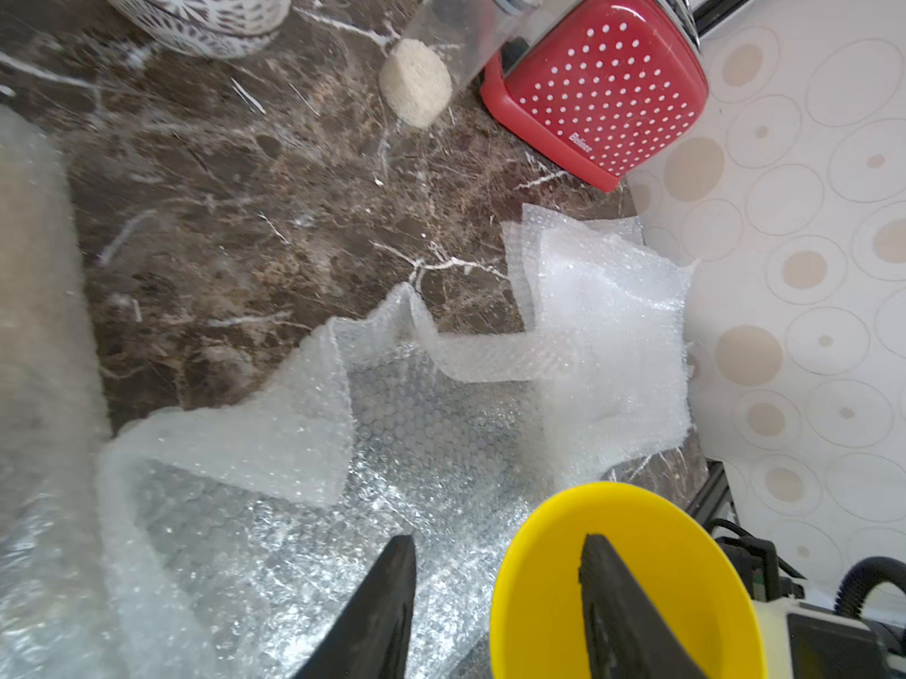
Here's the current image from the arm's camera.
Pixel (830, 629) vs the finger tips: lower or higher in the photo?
lower
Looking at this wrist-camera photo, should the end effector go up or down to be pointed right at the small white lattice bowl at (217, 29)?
up
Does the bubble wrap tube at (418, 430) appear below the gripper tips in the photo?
no
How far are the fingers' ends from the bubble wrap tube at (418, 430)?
229mm
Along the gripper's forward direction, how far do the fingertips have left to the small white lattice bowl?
203mm
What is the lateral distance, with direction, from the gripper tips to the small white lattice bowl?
left 158mm
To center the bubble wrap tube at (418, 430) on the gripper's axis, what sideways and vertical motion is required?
left 65mm / down 117mm
